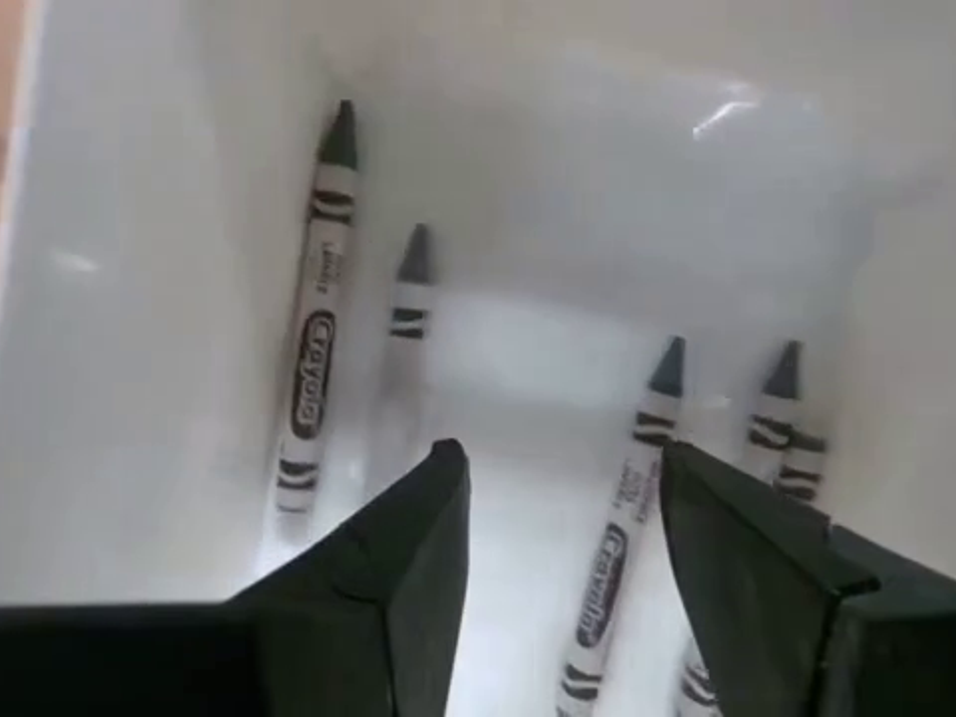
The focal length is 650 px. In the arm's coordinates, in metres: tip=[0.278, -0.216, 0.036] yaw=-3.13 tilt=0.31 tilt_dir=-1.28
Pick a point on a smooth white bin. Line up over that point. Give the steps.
Smooth white bin: pixel (102, 299)
Spot straight below the gripper: (575, 427)
Offset right in the image ≈ -0.065 m
Offset up in the image ≈ 0.028 m
Image right, in the arm's axes = (cos(yaw), sin(yaw)) = (cos(-3.13), sin(-3.13)) = (-1.000, -0.012)
Image up, in the arm's axes = (-sin(yaw), cos(yaw)) = (0.012, -1.000)
Move = offset right * image right + offset up * image up = -0.065 * (-1.000, -0.012) + 0.028 * (0.012, -1.000) = (0.065, -0.027) m
Goal = tip + move = (0.278, -0.216) + (0.065, -0.027) = (0.343, -0.243) m
Distance to move = sqrt(0.065^2 + (-0.027)^2) = 0.070 m
Lined up already (within 0.02 m)? 0.070 >= 0.02, so no
